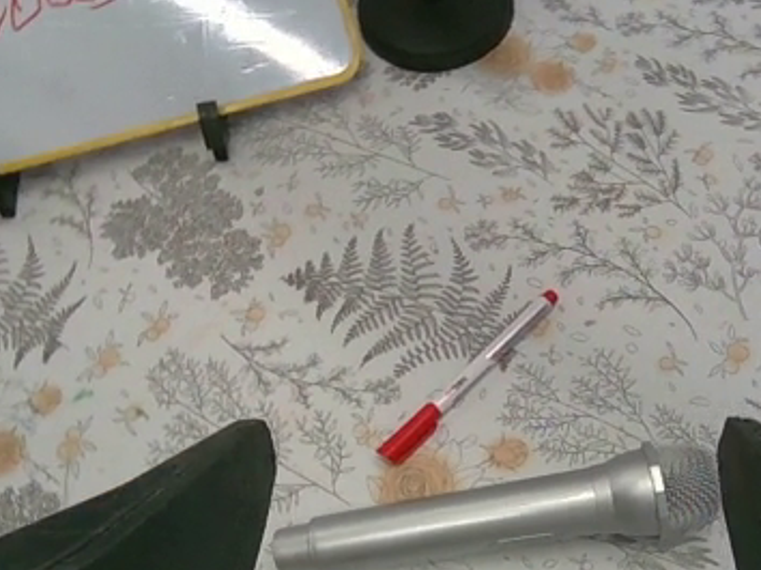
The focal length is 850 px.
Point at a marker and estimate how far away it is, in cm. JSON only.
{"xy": [420, 426], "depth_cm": 48.1}
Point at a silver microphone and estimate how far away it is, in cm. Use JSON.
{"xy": [658, 491], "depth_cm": 41.8}
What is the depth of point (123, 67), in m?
0.553
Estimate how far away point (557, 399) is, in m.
0.493
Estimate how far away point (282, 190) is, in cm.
56.6
